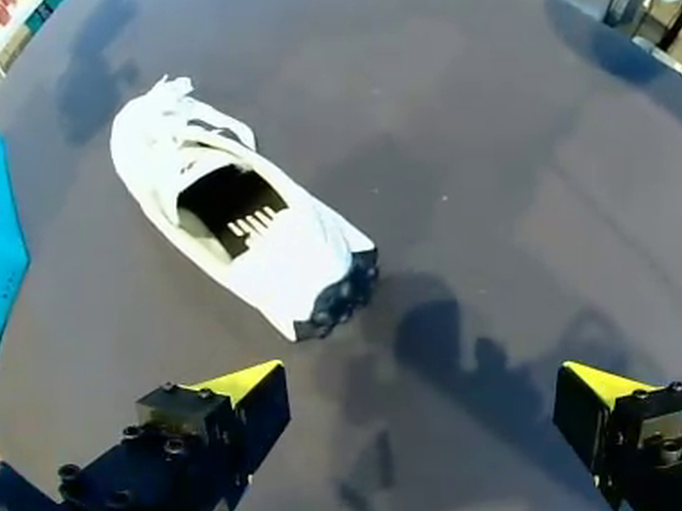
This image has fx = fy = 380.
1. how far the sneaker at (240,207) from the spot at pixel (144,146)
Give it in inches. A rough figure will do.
3 inches.
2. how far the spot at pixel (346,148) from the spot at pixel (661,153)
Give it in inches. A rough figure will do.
11 inches.
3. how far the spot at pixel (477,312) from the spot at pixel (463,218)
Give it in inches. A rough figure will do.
3 inches.
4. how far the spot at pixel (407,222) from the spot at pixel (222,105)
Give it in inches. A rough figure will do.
9 inches.
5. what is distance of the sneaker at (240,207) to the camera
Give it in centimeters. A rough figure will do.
27 centimeters.
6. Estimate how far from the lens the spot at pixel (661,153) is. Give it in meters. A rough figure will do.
0.24 meters.
